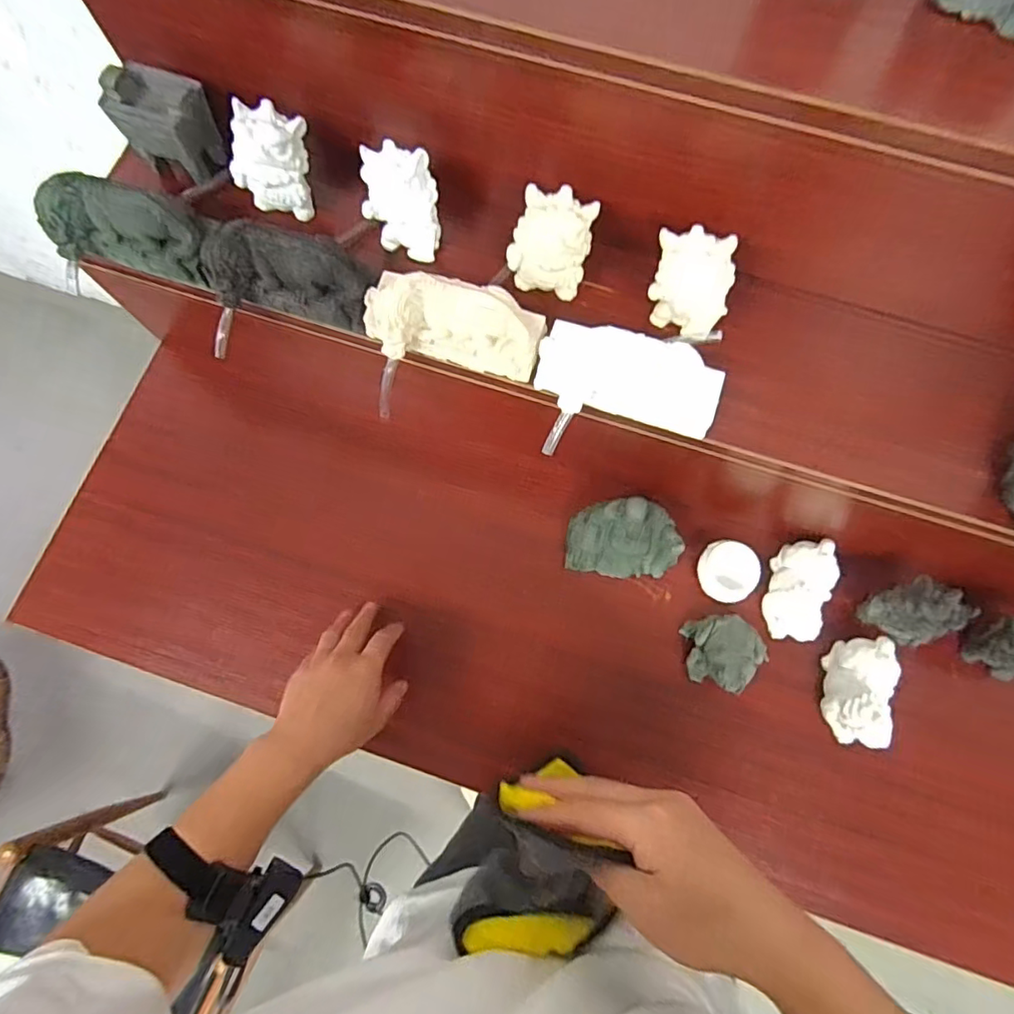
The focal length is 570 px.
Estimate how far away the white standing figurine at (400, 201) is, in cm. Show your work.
Edge pixels: (386, 138), (393, 252)
Physical size ~ 11.3 cm
Apparent size = sqrt((393 - 386)**2 + (252 - 138)**2) = 114 px
Distance = focal length * physical size / apparent size = 570 * 11.3 / 114 = 56.5 cm
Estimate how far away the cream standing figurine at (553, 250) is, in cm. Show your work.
Edge pixels: (566, 185), (537, 290)
Physical size ~ 10.7 cm
Apparent size = sqrt((566 - 537)**2 + (290 - 185)**2) = 109 px
Distance = focal length * physical size / apparent size = 570 * 10.7 / 109 = 56.0 cm
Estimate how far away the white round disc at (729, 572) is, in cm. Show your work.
Edge pixels: (696, 572), (762, 572)
Physical size ~ 8.0 cm
Apparent size = 762 - 696 = 66 px
Distance = focal length * physical size / apparent size = 570 * 8.0 / 66 = 69.1 cm
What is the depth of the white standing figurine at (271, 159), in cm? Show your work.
Edge pixels: (263, 99), (274, 211)
Physical size ~ 11.5 cm
Apparent size = sqrt((274 - 263)**2 + (211 - 99)**2) = 113 px
Distance = focal length * physical size / apparent size = 570 * 11.5 / 113 = 58.0 cm
